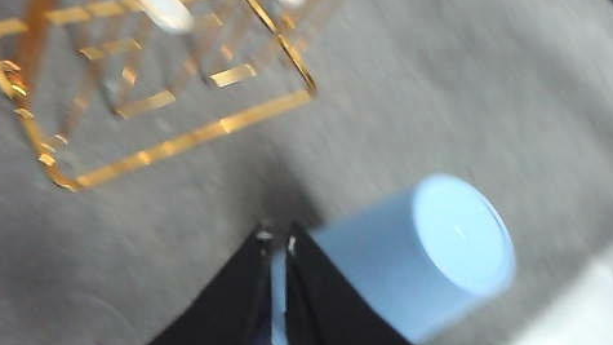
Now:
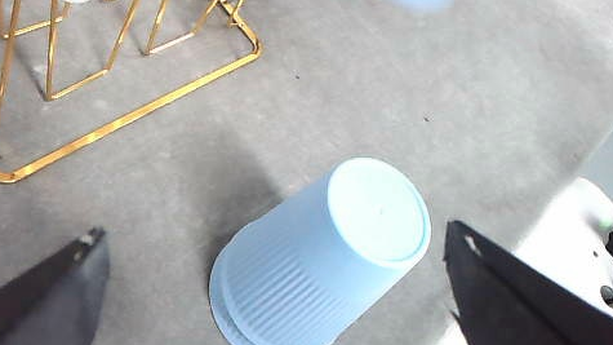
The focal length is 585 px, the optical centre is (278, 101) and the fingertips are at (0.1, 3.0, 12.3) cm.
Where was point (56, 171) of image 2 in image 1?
[116, 183]
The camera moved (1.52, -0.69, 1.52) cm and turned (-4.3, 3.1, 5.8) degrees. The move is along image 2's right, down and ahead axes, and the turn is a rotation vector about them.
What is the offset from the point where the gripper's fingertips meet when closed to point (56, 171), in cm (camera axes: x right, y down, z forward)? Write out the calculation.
Same point in image 1: (116, 183)
Lens distortion: small
Corrected for the turn = (116, 183) rotated by (4.3, -3.1, -5.8) degrees = (90, 157)
Shift in x = 90 - 56 = 34 px
Pixels from centre = 90 - 278 = -188 px
Depth = (focal length · move right - pixels from centre · move ahead) / shift = (585 · 1.52 - (-188) · 1.52) / 34 = (889.2 - (-285.76)) / 34 = 1174.96 / 34 = 34.6 cm
Right of the camera = (x - centre x) · depth / focal length = (56 - 278) · 34.6 / 585 = -13.1 cm
Down from the camera = (y - centre y) · depth / focal length = (171 - 101) · 34.6 / 585 = 4.1 cm
From the fingertips = (right, down, depth) - fingertips = (-13.1, 4.1, 34.6) - (0.1, 3.0, 12.3) = (-13.2, 1.1, 22.3) cm
If I closed now, would that point be between the fingertips? no
